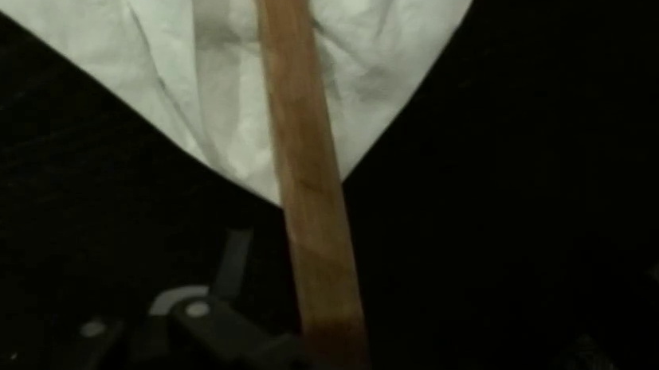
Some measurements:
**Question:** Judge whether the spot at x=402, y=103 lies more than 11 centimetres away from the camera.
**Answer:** Yes

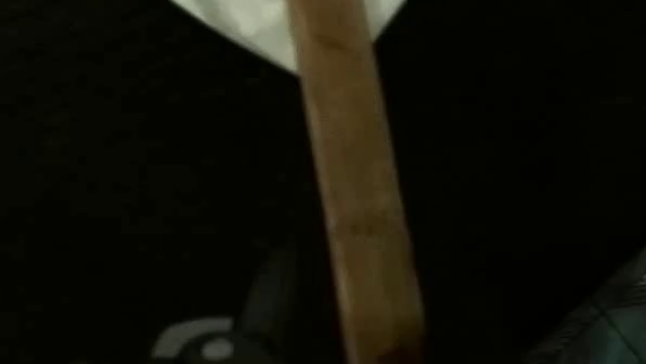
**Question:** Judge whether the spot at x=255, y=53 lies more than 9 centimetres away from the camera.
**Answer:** Yes

